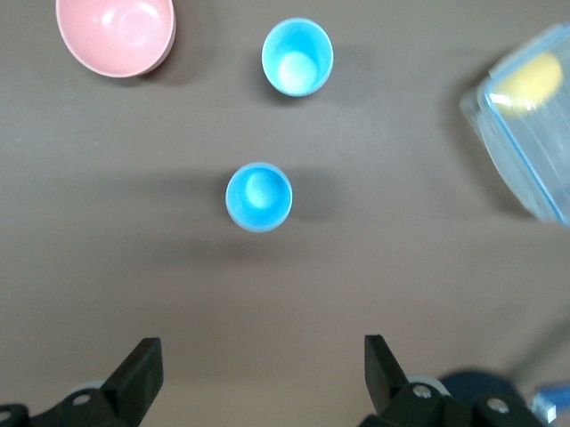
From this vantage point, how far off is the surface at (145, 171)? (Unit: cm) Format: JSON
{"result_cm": 47.4}
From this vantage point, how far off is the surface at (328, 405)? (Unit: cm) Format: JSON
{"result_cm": 53.5}
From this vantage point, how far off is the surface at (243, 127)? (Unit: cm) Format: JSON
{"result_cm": 46.0}
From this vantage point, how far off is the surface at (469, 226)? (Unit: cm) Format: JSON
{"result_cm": 47.5}
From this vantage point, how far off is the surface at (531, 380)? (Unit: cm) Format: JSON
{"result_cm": 51.6}
